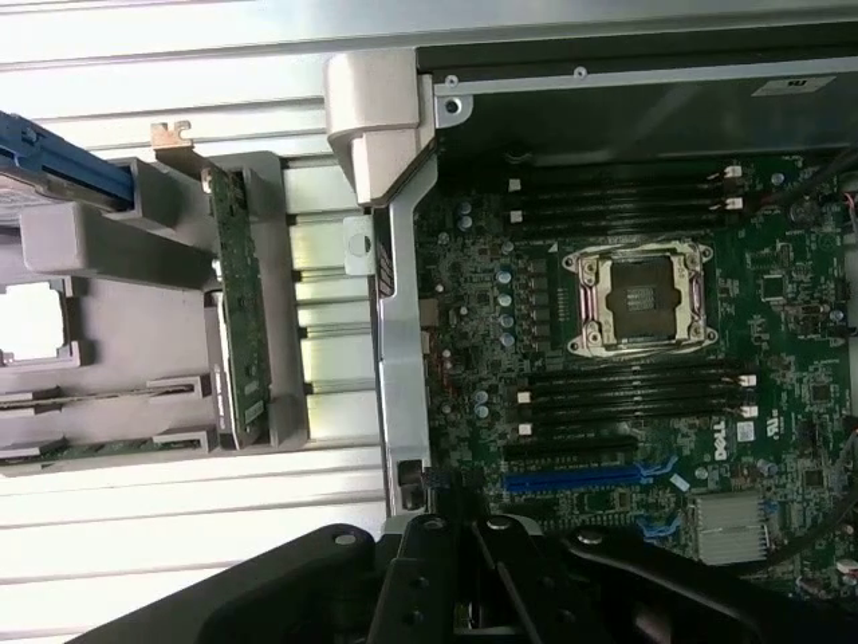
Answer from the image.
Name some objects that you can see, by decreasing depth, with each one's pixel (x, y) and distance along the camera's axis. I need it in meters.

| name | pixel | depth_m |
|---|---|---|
| green expansion card | [660, 352] | 0.354 |
| silver CPU processor | [648, 298] | 0.352 |
| blue metal part | [634, 474] | 0.350 |
| blue metal part | [649, 531] | 0.348 |
| green expansion card | [241, 376] | 0.301 |
| blue metal part | [30, 153] | 0.238 |

